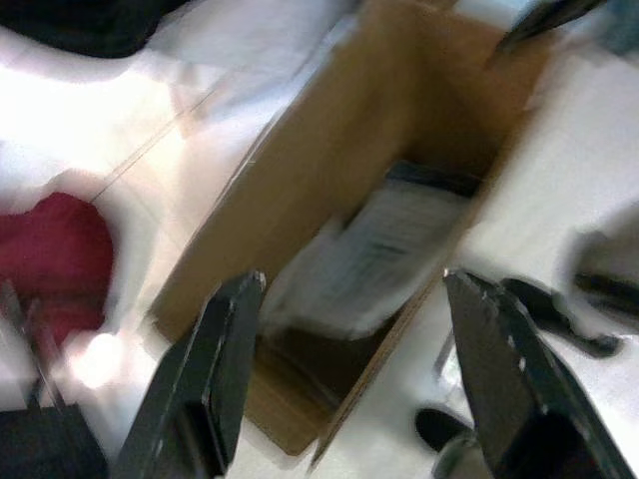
The distance of the surface at (541, 352) from the pale plastic-wrapped packet located at (371, 249) is about 556 mm.
The estimated depth of the surface at (44, 218) from the camera is 785 mm.
From the lens, the surface at (58, 369) is about 763 mm away.
In this image, the depth of the pale plastic-wrapped packet located at (371, 249) is roughly 629 mm.
From the surface at (44, 218) to the surface at (537, 225) it is 900 mm.
The distance between the lens and the surface at (291, 164) is 416 mm.
Of the surface at (541, 352) and the surface at (529, 254), the one sitting further away is the surface at (529, 254).
Measured from the camera, the farther of the surface at (537, 225) and the surface at (471, 402) is the surface at (537, 225).
